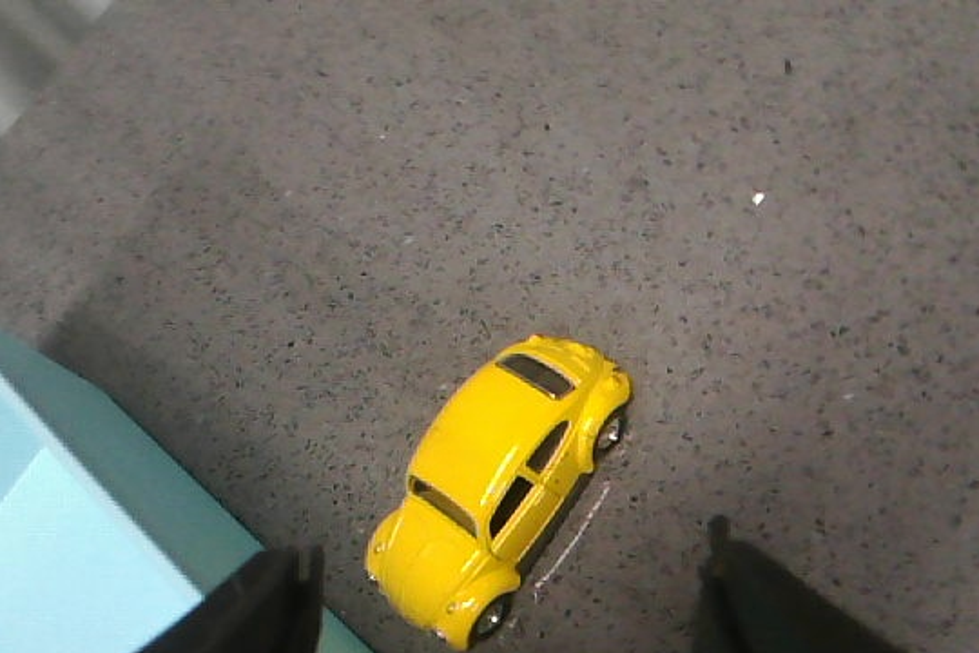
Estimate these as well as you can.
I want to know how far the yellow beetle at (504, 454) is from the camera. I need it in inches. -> About 10.2 inches.
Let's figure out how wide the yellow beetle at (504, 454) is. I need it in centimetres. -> About 4.8 centimetres.
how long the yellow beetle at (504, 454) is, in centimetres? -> About 10.2 centimetres.
